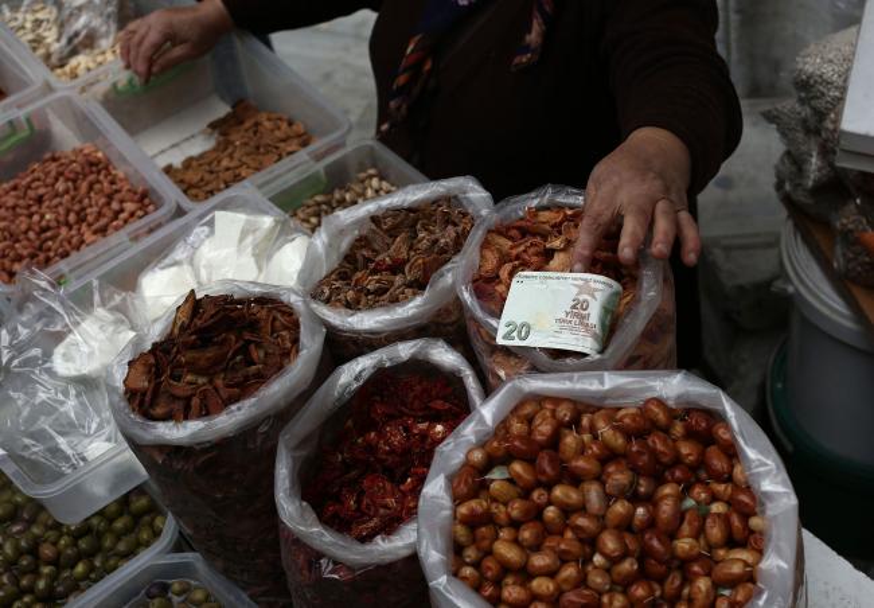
Query: what depth is the plastic storage bin at (214, 97) at
A rough figure will do.
Result: 6 feet
Query: Let me know the depth of the bag of dried fruit at (221, 416). A rough figure will do.
Result: 3 feet
